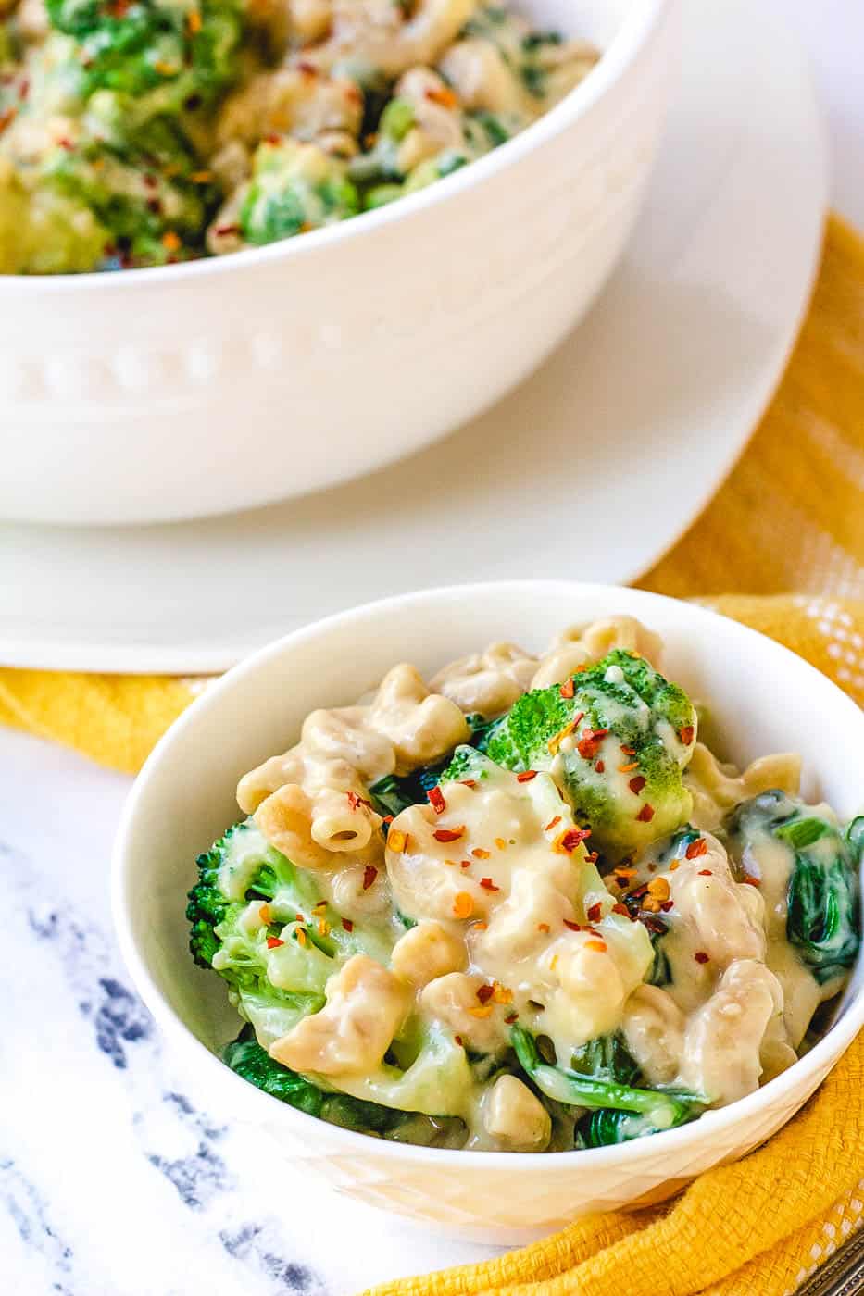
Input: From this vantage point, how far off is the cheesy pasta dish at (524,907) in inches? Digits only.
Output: 15.7
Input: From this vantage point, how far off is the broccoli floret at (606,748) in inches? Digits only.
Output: 16.5
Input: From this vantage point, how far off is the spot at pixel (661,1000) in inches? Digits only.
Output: 15.7
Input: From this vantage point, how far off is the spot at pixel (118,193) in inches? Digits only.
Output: 21.9
